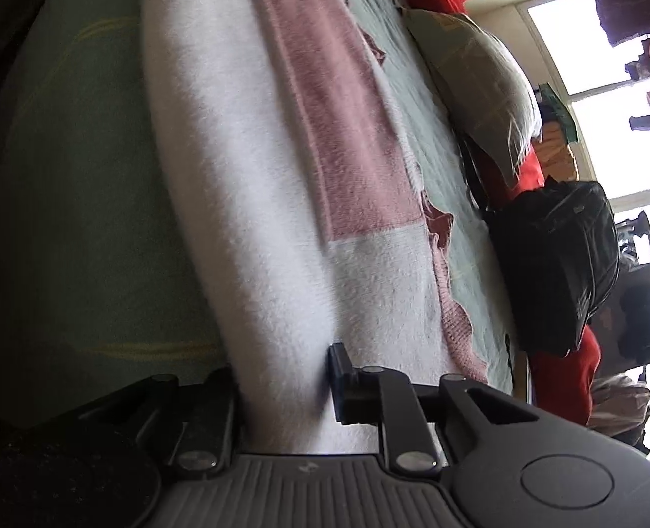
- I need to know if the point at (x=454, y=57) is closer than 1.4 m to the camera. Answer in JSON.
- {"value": true}
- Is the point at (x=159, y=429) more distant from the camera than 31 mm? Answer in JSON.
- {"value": true}
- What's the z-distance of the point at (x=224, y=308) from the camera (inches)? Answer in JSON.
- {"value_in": 3.8}
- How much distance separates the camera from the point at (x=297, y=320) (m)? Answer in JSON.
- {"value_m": 0.115}
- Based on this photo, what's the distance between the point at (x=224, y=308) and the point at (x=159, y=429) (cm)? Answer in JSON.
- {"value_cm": 3.9}
